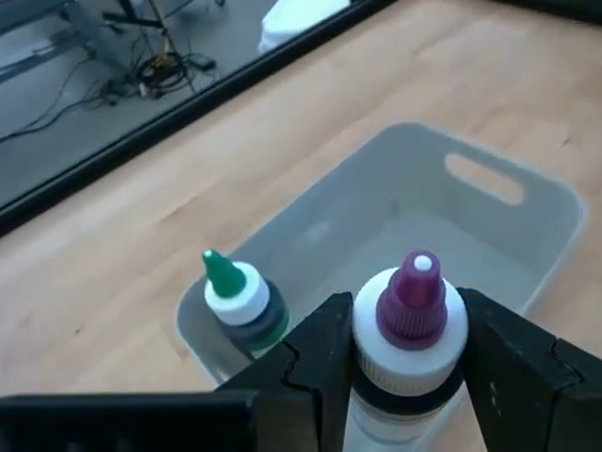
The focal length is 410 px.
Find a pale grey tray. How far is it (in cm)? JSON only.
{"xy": [405, 200], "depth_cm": 30.9}
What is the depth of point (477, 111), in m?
0.40
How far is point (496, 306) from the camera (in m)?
0.09
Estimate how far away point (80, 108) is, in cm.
227.4
